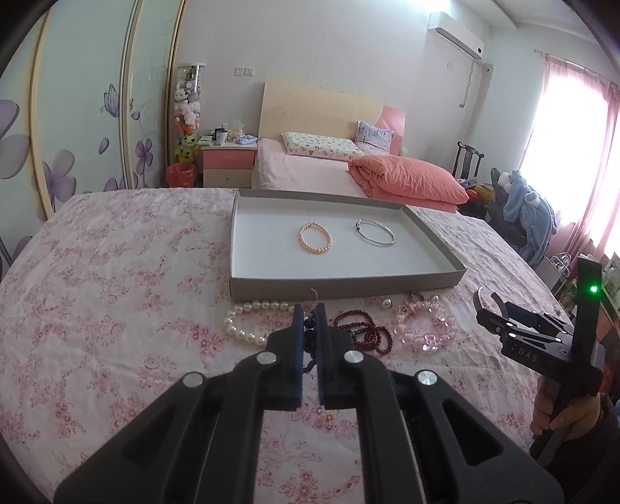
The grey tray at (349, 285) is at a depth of 24.7 cm.
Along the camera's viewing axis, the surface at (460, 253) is 40.0 cm out.
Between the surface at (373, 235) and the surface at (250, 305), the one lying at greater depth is the surface at (373, 235).
